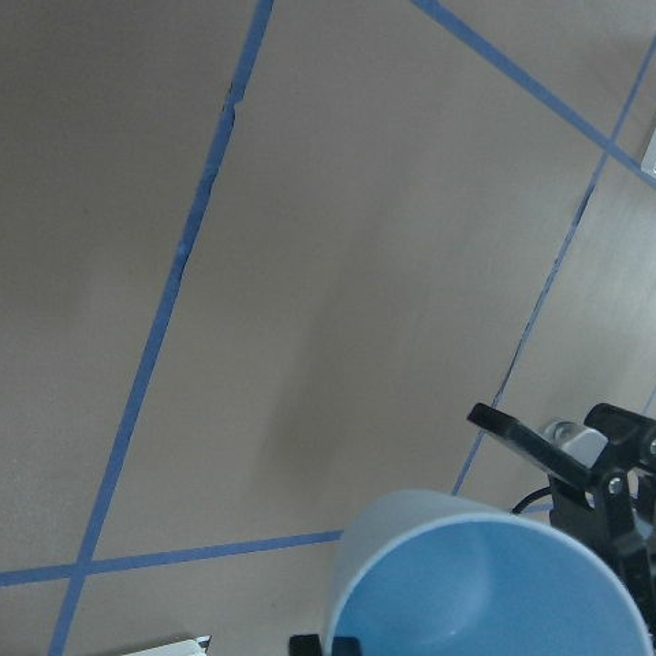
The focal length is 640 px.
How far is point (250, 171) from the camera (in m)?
0.36
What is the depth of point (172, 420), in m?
0.39
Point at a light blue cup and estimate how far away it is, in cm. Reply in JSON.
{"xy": [440, 574], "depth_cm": 24.1}
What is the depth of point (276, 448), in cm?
46.0
